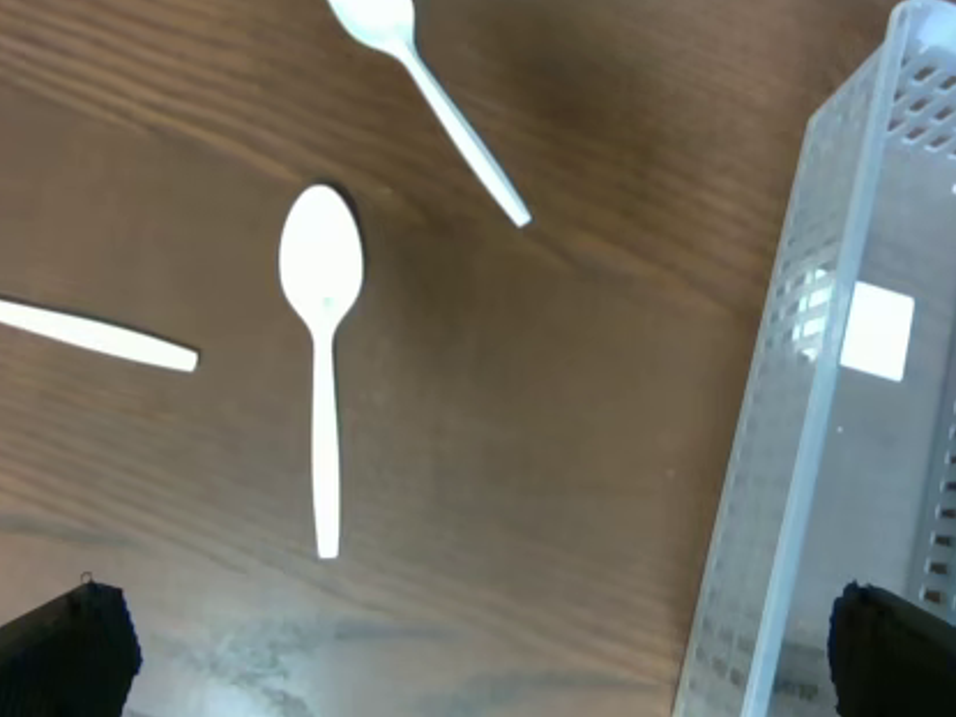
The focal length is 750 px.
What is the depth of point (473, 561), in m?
0.346
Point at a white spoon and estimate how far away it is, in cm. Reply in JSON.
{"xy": [321, 257], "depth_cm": 35.0}
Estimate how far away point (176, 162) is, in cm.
35.4
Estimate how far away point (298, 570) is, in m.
0.336
